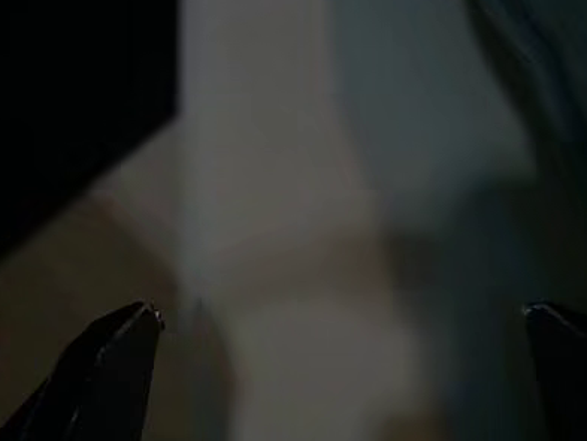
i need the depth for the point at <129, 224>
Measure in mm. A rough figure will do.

858 mm

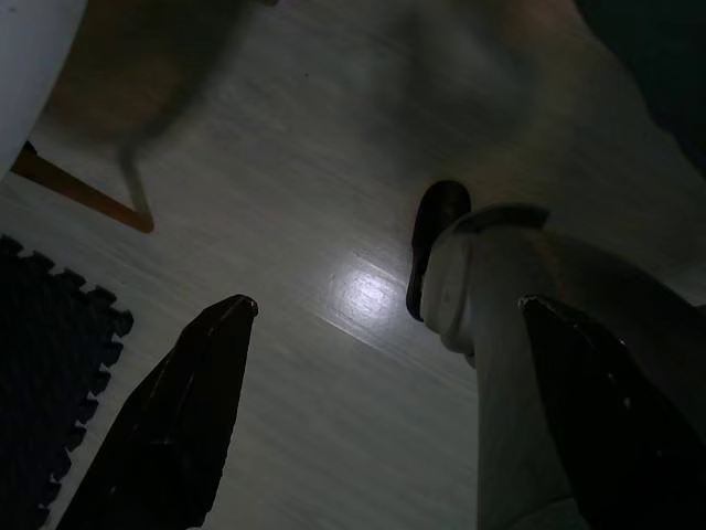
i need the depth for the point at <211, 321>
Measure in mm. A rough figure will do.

91 mm

